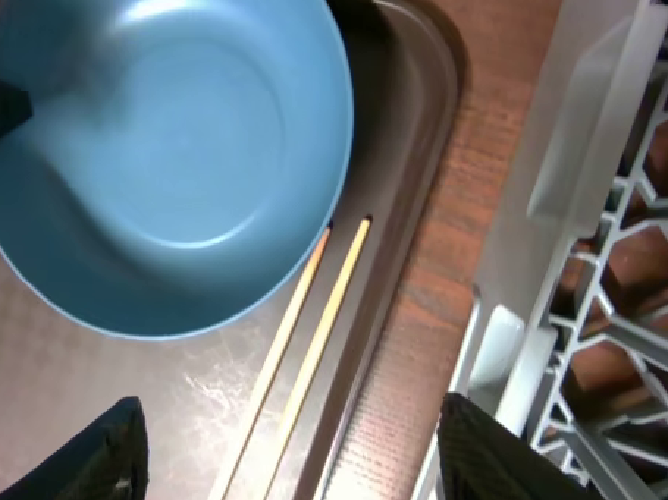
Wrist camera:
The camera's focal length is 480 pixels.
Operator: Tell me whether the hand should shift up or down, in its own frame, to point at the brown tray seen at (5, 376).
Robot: For pointing at the brown tray seen at (5, 376), the required vertical shift in the gripper's own frame is down.
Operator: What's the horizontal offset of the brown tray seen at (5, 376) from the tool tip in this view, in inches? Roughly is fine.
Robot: Laterally, the brown tray seen at (5, 376) lies away from the gripper tips by 8in to the left.
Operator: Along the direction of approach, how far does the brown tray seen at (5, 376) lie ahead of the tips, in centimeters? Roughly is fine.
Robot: The gripper's remaining advance to be level with the brown tray seen at (5, 376) is 18cm.
